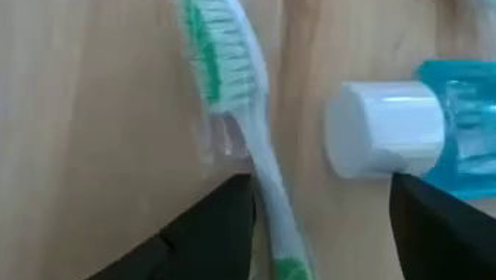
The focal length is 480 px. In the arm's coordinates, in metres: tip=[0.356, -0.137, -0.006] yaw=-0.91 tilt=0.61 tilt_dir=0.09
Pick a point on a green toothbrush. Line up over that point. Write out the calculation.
Green toothbrush: pixel (242, 118)
Going straight down, the gripper lands at: (318, 190)
Gap right in the image ≈ -0.020 m
Gap up in the image ≈ 0.015 m
Image right, in the arm's axes = (cos(yaw), sin(yaw)) = (cos(-0.91), sin(-0.91)) = (0.614, -0.790)
Image up, in the arm's axes = (-sin(yaw), cos(yaw)) = (0.790, 0.614)
Move = gap right × image right + gap up × image up = -0.020 × (0.614, -0.790) + 0.015 × (0.790, 0.614) = (0.000, 0.025) m
Goal = tip + move = (0.356, -0.137) + (0.000, 0.025) = (0.356, -0.112) m
Distance to move = √(0.000² + 0.025²) = 0.025 m
Already lined up (within 0.02 m)? 0.025 ≥ 0.02, so no
